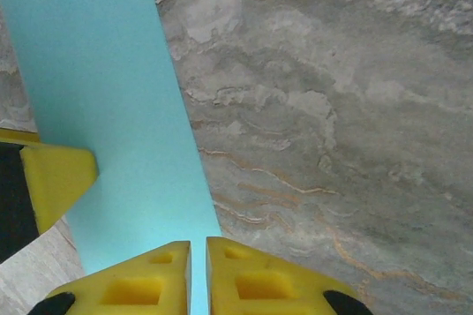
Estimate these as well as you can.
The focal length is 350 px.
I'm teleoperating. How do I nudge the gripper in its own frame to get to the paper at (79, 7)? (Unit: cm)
left: 5.4 / up: 5.3 / forward: 9.8

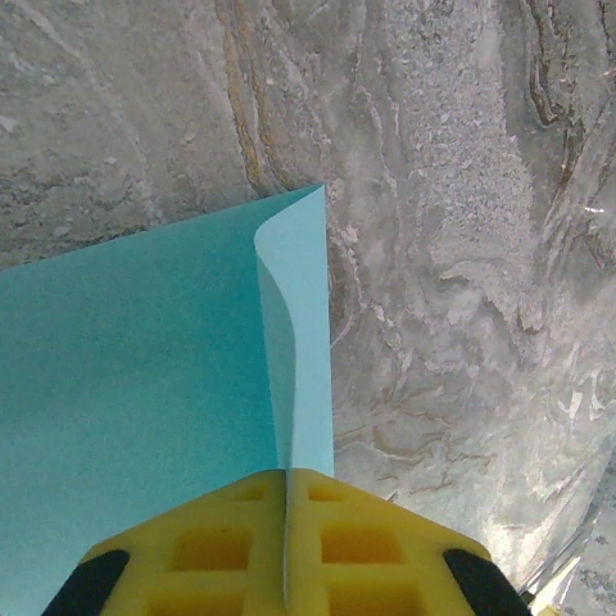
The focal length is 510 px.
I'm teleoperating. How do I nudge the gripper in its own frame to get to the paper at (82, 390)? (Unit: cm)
left: 3.9 / up: 1.4 / forward: 1.3

